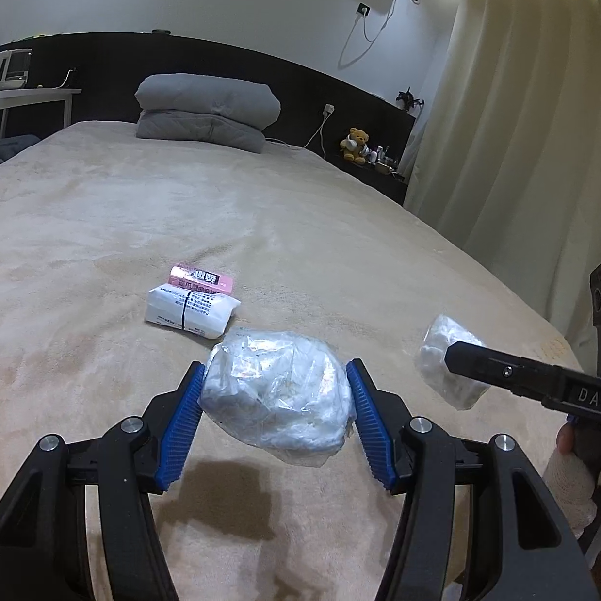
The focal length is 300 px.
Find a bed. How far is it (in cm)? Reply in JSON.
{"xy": [59, 271], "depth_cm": 26.0}
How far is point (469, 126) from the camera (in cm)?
140.6
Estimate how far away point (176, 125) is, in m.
1.133
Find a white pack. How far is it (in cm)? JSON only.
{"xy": [191, 310], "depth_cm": 25.4}
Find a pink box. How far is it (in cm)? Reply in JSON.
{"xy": [203, 280], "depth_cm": 29.0}
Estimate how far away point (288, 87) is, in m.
1.565
